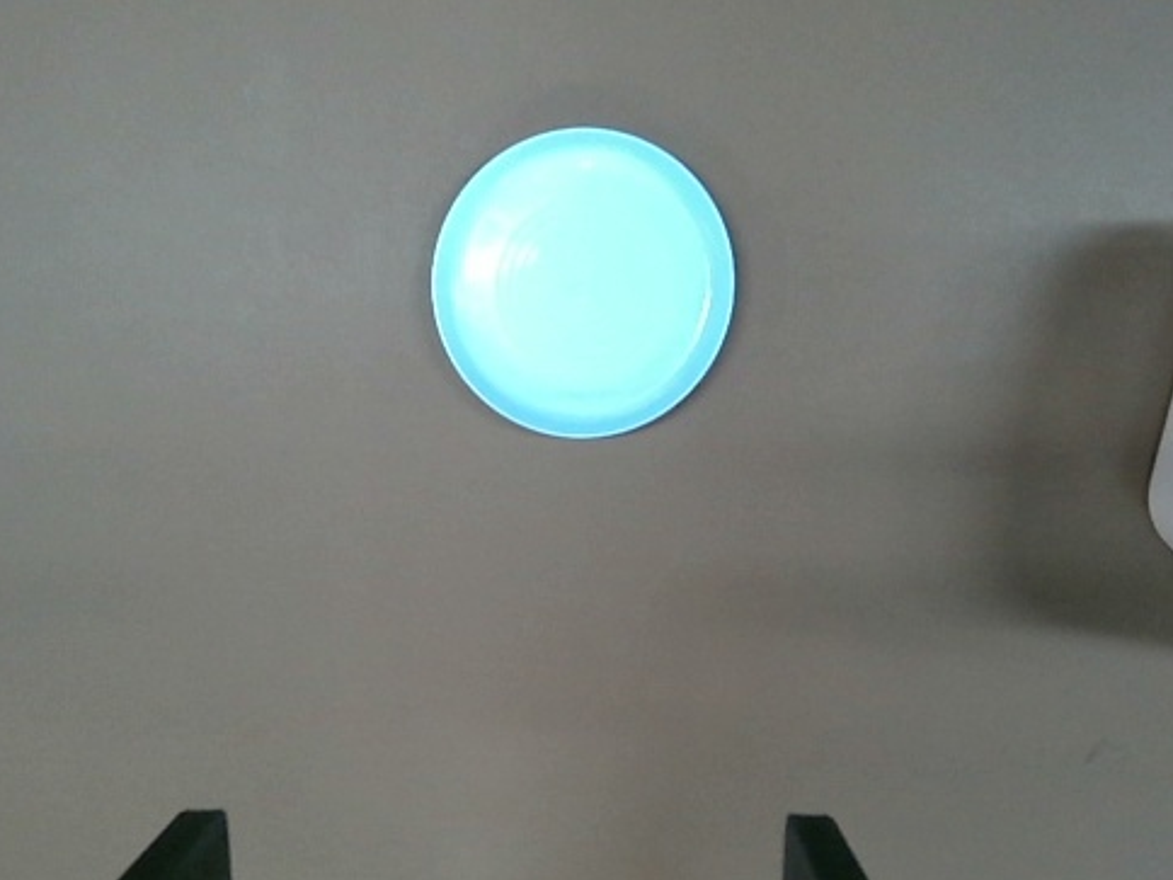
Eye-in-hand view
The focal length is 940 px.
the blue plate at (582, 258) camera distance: 58cm.
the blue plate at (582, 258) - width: 18cm.
